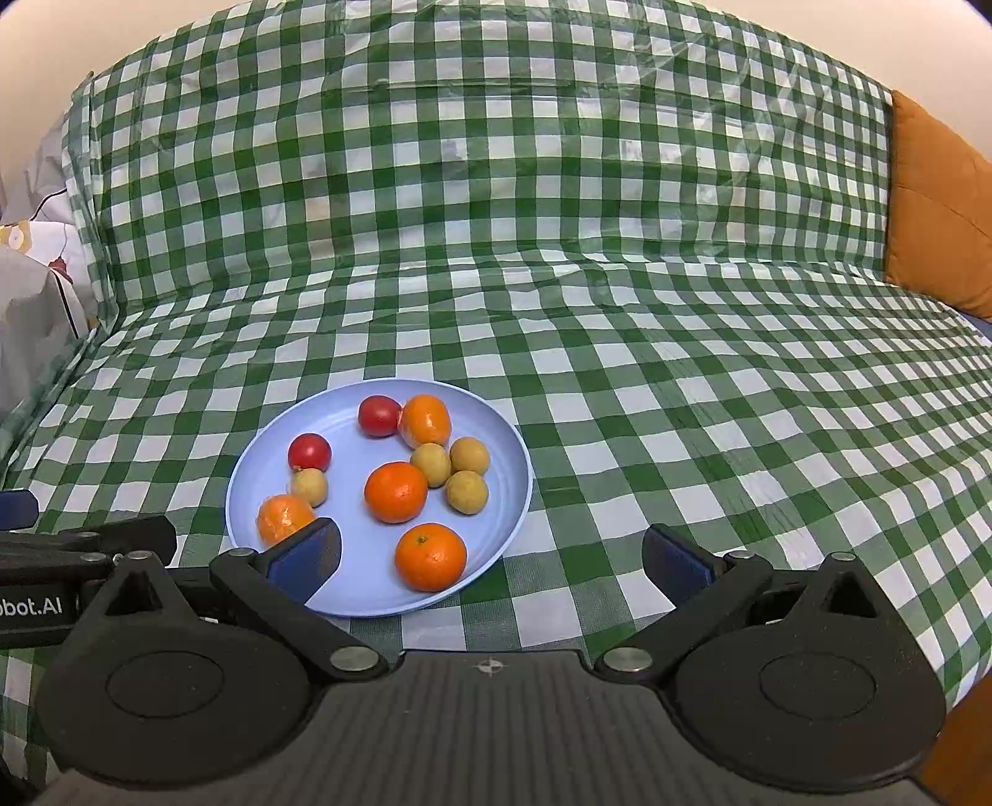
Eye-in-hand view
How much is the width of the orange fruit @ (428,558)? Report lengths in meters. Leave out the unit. 0.037
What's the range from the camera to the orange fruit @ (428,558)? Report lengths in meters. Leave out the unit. 0.231
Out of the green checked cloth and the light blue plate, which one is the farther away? green checked cloth
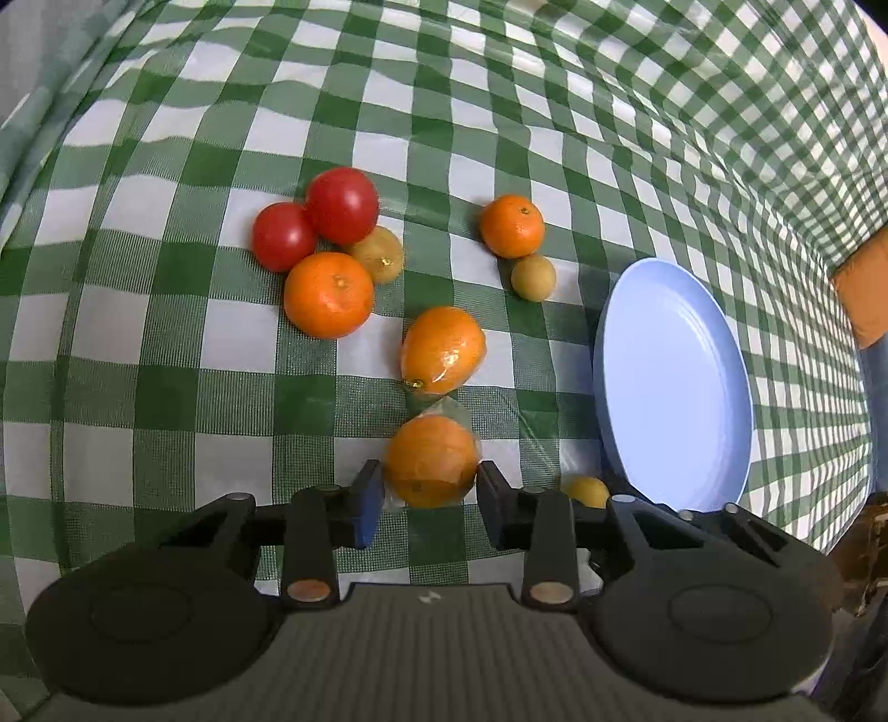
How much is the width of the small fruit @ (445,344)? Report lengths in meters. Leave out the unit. 0.034
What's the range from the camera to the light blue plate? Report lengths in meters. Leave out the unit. 0.268
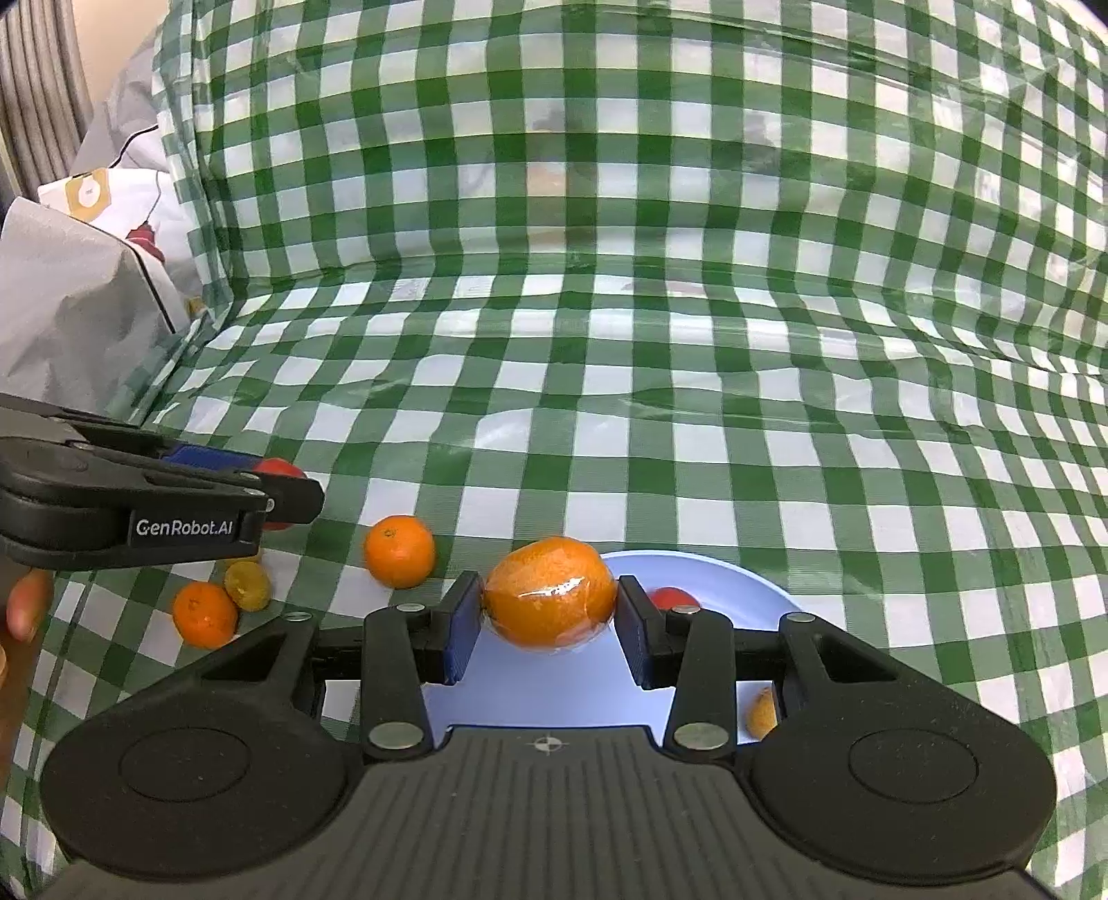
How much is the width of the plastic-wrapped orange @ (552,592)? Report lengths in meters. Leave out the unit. 0.035
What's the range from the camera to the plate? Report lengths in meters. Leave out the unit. 0.224
